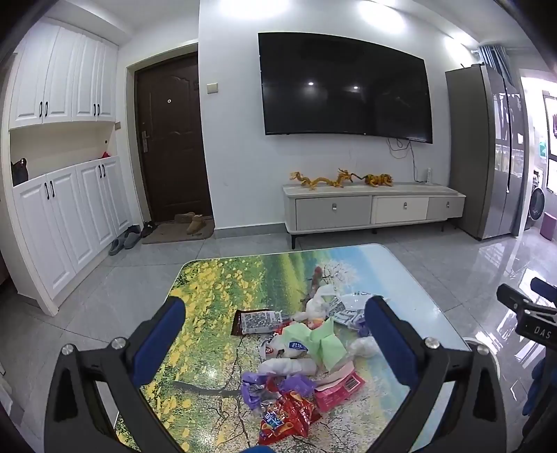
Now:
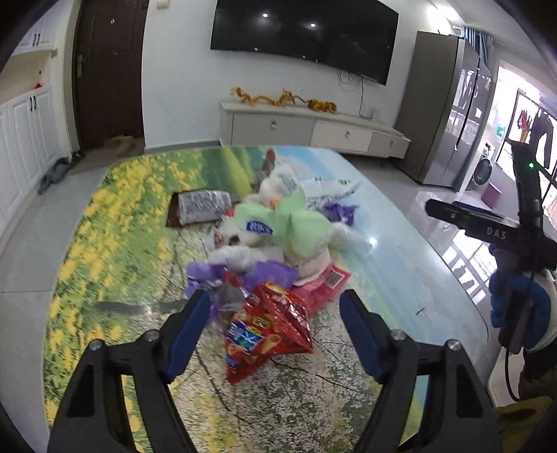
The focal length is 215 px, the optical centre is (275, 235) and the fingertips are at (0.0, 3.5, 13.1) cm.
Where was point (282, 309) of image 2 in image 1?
[296, 409]
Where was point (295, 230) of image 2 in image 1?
[323, 351]
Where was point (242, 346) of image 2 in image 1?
[271, 425]
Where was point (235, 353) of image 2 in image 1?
[266, 429]
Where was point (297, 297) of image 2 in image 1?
[308, 403]
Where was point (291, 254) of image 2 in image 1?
[322, 365]
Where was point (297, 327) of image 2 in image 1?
[302, 421]
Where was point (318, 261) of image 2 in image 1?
[340, 371]
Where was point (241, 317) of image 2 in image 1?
[273, 409]
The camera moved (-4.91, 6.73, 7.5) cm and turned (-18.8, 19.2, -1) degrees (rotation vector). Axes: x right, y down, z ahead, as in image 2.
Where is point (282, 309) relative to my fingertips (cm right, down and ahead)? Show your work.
In image 1: (296, 409)
Lens distortion: too large to triangulate
Estimated depth ≈ 13.2 cm
Right of the camera ≈ 0.4 cm
Down from the camera ≈ 4.7 cm
Offset = (right, down, depth) - fingertips = (0.4, 4.7, 13.2) - (0.0, 3.5, 13.1) = (0.4, 1.2, 0.1) cm
Would the fingertips close on that exact spot? maybe
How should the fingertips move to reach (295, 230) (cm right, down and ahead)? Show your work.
In image 1: (323, 351)
Lens distortion: too large to triangulate
Estimated depth ≈ 20.8 cm
Right of the camera = (x - centre x) * depth / focal length = (295 - 275) * 20.8 / 215 = 1.9 cm
Down from the camera = (y - centre y) * depth / focal length = (230 - 235) * 20.8 / 215 = -0.5 cm
Offset = (right, down, depth) - fingertips = (1.9, -0.5, 20.8) - (0.0, 3.5, 13.1) = (1.9, -4.0, 7.7) cm
Would the fingertips close on that exact spot? no
